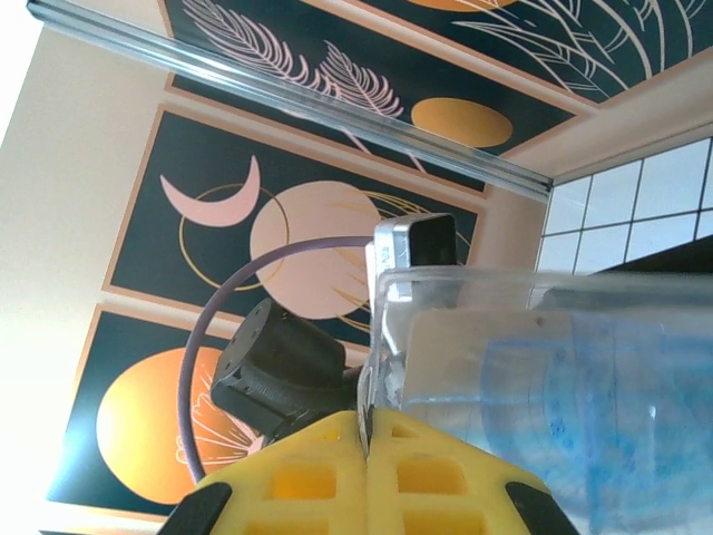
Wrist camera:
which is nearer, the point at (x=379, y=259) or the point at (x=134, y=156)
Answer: The nearer one is the point at (x=379, y=259).
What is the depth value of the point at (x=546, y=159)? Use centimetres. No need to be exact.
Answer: It's roughly 81 cm from the lens.
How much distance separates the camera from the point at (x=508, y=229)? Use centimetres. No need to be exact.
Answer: The depth is 89 cm.
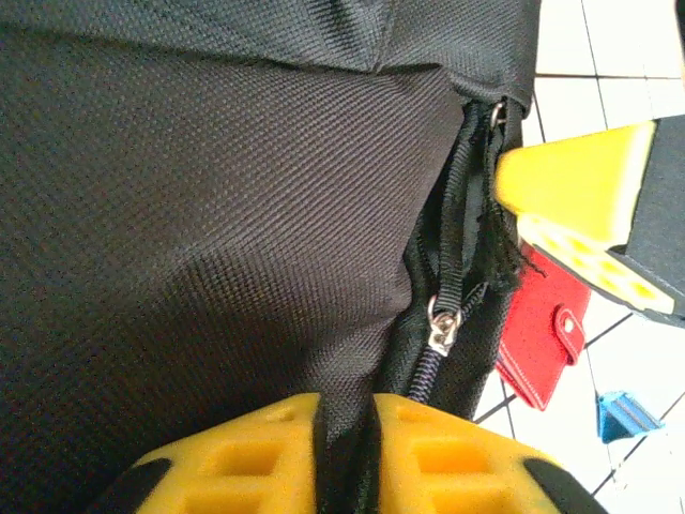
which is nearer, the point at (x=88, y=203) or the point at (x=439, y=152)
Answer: The nearer one is the point at (x=88, y=203).
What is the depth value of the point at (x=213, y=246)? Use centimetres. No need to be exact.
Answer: It's roughly 7 cm from the lens.
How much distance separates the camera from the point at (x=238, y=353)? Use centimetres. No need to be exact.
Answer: The depth is 8 cm.
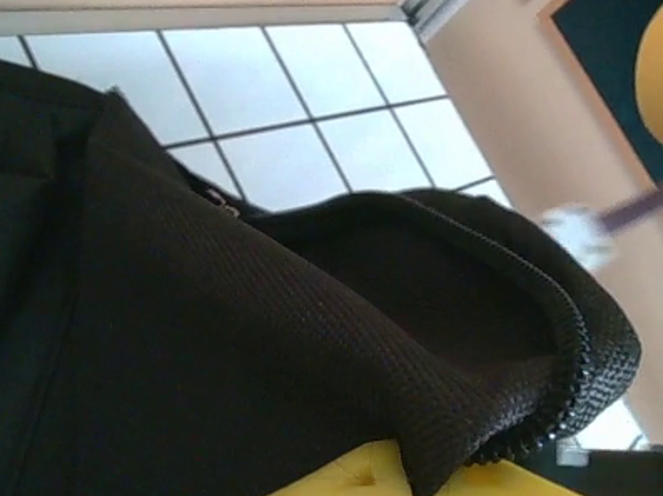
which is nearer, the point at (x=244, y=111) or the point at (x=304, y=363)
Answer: The nearer one is the point at (x=304, y=363).
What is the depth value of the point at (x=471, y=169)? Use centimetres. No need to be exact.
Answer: It's roughly 66 cm from the lens.
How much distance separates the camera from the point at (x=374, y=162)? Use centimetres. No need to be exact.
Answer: The depth is 59 cm.
